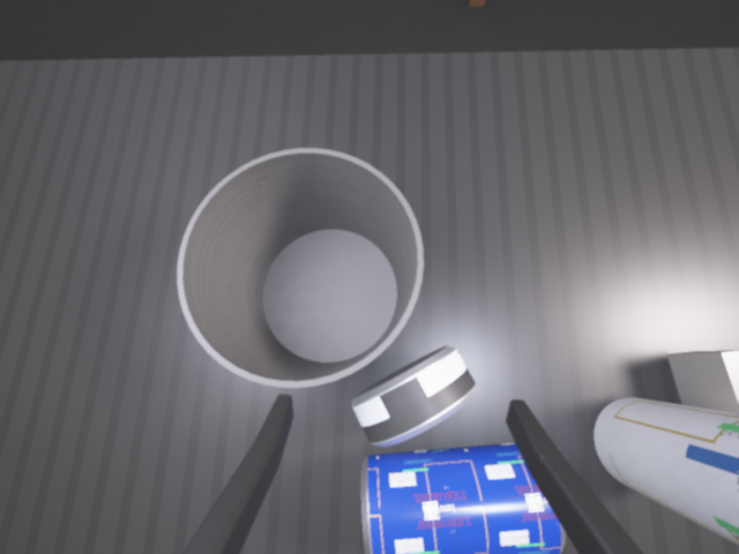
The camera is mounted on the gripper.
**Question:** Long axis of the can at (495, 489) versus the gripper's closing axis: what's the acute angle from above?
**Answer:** 6°

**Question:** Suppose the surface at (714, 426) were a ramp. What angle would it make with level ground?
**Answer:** 90°

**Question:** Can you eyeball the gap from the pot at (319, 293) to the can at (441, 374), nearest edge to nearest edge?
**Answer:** 0.017 m

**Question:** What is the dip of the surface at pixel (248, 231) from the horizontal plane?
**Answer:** 85°

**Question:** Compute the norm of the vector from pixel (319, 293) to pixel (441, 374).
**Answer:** 0.136 m

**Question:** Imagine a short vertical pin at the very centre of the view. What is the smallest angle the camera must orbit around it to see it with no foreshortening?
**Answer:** 76°

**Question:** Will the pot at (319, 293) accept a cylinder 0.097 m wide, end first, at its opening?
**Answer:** yep

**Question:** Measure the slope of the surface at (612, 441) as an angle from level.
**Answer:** 90°

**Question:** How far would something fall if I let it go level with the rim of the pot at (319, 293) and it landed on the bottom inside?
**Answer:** 0.108 m

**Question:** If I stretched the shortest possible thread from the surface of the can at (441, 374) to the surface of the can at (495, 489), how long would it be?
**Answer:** 0.010 m

